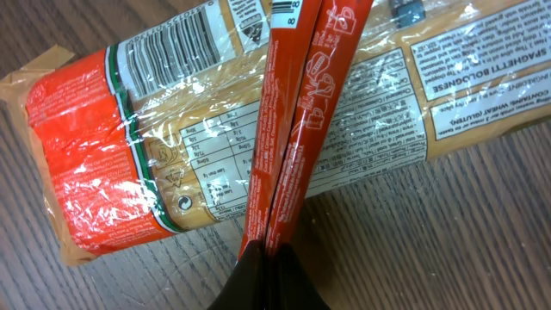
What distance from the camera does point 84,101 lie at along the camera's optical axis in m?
0.107

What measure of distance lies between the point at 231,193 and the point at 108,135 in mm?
52

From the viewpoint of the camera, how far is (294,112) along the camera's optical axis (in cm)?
7.0

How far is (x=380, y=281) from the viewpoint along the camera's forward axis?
0.405 ft

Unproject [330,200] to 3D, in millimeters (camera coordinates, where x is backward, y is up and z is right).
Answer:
(-125, -21, 26)

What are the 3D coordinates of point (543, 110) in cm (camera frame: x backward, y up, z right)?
(-8.7, 1.4, 8.5)

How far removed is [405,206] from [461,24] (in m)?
0.072

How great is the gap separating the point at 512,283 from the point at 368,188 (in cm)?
7.0

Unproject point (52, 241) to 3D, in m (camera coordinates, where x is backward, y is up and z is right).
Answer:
(-0.152, -0.048, -0.122)

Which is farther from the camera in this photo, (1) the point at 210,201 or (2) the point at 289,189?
(1) the point at 210,201

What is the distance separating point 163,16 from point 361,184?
0.119m

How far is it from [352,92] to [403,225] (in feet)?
0.218

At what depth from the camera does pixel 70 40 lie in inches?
5.46

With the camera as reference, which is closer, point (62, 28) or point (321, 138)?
point (321, 138)

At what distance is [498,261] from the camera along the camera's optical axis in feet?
0.378

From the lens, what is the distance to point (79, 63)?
0.112 m

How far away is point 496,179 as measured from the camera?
0.371 feet

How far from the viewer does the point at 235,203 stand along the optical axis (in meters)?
0.102

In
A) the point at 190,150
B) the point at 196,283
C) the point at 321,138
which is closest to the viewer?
the point at 321,138

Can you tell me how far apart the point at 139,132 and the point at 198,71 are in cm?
3.2

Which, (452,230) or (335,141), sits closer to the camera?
(335,141)

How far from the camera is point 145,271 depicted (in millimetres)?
143

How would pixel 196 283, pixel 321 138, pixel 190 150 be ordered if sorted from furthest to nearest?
pixel 196 283, pixel 190 150, pixel 321 138
